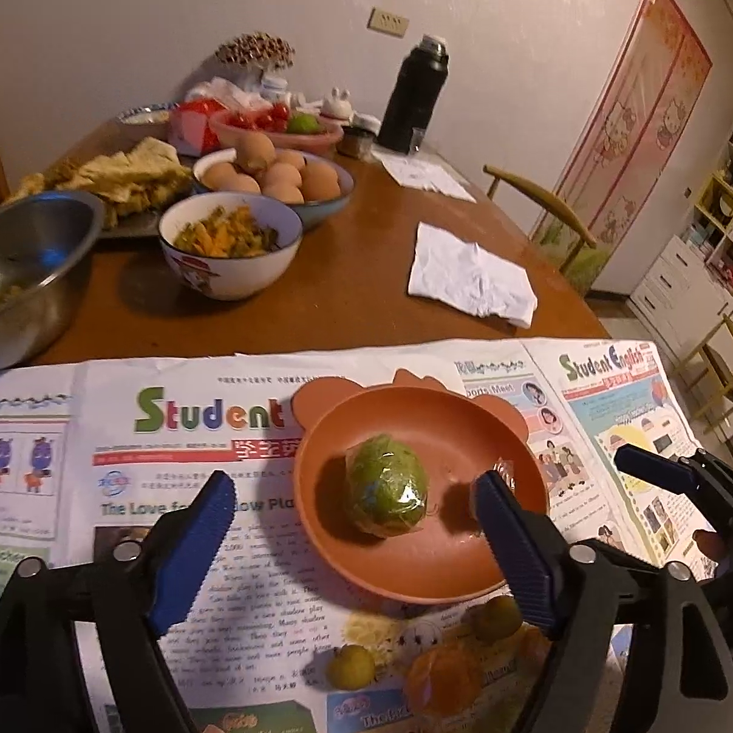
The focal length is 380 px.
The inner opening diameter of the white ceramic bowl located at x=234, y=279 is 109 millimeters.
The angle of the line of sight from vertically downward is 44°.
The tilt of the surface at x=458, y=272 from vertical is 85°.
